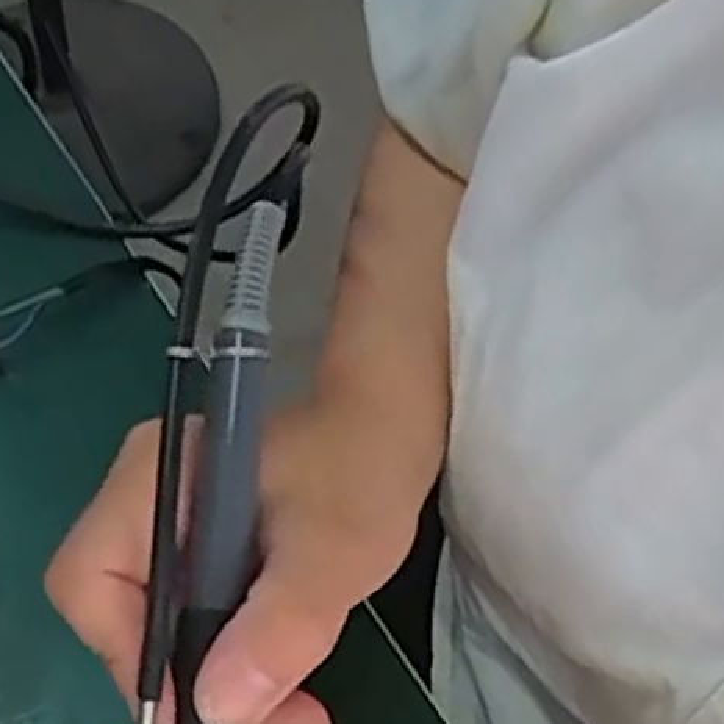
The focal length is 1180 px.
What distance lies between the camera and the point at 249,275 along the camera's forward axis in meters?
0.281

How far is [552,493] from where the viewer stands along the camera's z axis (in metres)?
0.285

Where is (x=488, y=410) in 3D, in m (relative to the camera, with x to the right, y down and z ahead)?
(0.032, 0.013, 0.308)

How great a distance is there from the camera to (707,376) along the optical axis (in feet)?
0.805

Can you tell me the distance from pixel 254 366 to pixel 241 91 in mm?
1167

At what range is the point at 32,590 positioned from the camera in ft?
1.153

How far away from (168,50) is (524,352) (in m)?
1.078

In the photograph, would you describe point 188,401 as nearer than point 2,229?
Yes

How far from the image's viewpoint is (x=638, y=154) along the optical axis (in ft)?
0.864

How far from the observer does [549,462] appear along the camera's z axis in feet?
0.936

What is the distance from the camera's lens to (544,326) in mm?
290

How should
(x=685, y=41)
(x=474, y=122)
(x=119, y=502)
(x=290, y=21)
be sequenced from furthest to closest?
(x=290, y=21), (x=474, y=122), (x=119, y=502), (x=685, y=41)

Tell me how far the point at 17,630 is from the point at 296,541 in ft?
0.404

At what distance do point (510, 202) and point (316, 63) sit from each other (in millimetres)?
1225

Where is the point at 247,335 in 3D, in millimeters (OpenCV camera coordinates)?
(-26, -6, 273)

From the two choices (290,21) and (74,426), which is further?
(290,21)

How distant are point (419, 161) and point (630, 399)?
0.147m

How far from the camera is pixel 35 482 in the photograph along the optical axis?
0.372 metres

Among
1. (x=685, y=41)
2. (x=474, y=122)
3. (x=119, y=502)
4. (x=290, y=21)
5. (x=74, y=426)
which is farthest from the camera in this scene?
(x=290, y=21)

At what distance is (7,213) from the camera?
0.423 meters

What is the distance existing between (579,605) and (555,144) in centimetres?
10.9

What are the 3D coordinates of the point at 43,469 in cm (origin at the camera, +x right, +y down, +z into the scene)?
(-10.3, 3.5, 37.6)
